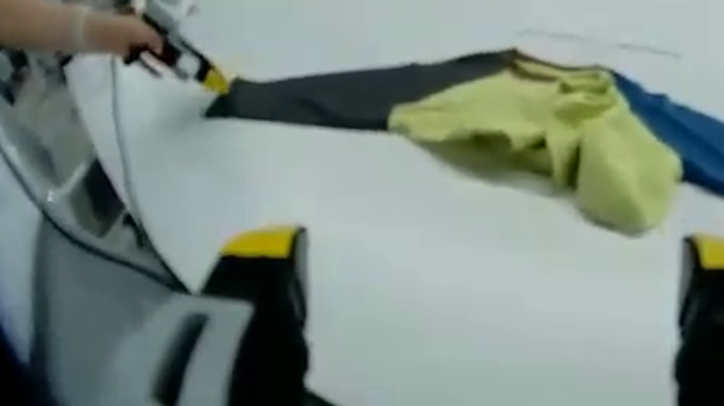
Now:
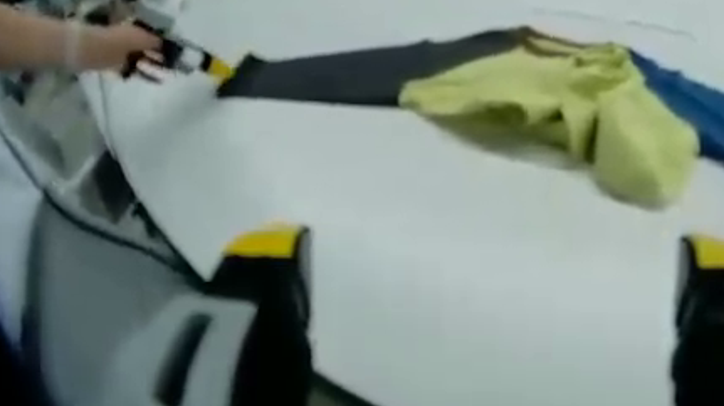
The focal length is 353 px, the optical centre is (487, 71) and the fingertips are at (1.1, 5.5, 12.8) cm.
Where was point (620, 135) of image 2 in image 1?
[603, 162]
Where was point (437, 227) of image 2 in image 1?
[425, 251]
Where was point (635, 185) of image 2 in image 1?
[617, 212]
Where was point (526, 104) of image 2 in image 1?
[511, 132]
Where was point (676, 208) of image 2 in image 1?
[657, 234]
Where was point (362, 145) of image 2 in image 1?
[352, 169]
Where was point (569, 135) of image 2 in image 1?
[552, 162]
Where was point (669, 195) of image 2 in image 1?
[650, 222]
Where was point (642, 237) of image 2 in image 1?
[625, 261]
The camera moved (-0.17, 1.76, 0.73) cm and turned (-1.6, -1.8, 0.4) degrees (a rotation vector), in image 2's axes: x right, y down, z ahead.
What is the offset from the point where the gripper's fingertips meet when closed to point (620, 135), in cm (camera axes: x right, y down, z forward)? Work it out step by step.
Match in image 1: (603, 162)
Lens distortion: too large to triangulate
Depth ~ 27.4 cm
Right of the camera ~ 11.0 cm
Down from the camera ~ 5.2 cm
Offset = (right, down, depth) - fingertips = (11.0, 5.2, 27.4) - (1.1, 5.5, 12.8) = (9.9, -0.3, 14.6) cm
Between the fingers? no
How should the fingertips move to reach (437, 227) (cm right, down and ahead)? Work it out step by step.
Match in image 1: (425, 251)
Lens distortion: too large to triangulate
Depth ~ 25.1 cm
Right of the camera ~ -3.8 cm
Down from the camera ~ 12.0 cm
Offset = (right, down, depth) - fingertips = (-3.8, 12.0, 25.1) - (1.1, 5.5, 12.8) = (-4.9, 6.5, 12.3) cm
Between the fingers? no
